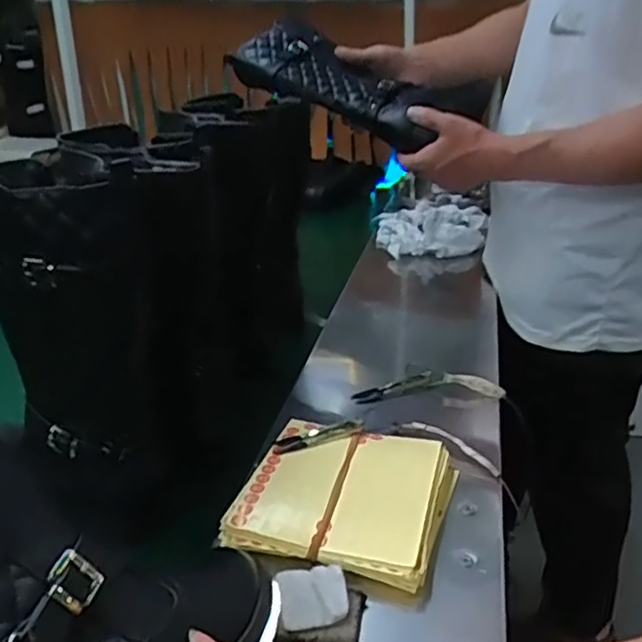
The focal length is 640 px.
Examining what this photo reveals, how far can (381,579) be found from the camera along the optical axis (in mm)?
505

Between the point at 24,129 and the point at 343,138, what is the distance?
4.354 feet

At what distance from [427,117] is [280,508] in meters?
0.511

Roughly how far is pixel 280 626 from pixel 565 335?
24.09 inches

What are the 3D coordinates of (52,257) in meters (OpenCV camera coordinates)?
(-0.202, -0.048, 0.483)

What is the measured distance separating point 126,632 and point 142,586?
0.032 meters

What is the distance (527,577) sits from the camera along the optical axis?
4.086 ft

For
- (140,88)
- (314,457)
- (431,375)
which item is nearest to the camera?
(314,457)

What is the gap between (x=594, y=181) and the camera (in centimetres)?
81.6

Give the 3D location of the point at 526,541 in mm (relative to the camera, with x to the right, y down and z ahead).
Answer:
(388, 415, 1214)

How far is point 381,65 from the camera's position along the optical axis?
933mm

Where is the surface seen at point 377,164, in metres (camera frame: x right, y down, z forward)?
(0.155, -0.427, 1.765)

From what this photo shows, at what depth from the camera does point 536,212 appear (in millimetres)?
896

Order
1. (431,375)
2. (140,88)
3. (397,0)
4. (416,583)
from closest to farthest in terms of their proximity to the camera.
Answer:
(416,583) < (431,375) < (397,0) < (140,88)

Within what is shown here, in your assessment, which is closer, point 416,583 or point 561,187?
point 416,583

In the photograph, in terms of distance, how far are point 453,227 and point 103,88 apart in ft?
3.753

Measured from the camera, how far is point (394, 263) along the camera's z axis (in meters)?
1.181

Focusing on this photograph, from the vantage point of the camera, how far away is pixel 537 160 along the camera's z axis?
789mm

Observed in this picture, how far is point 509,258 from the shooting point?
3.062ft

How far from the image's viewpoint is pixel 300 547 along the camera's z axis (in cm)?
52.0

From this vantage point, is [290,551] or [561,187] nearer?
[290,551]

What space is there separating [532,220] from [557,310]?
5.14 inches

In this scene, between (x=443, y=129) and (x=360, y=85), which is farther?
(x=360, y=85)
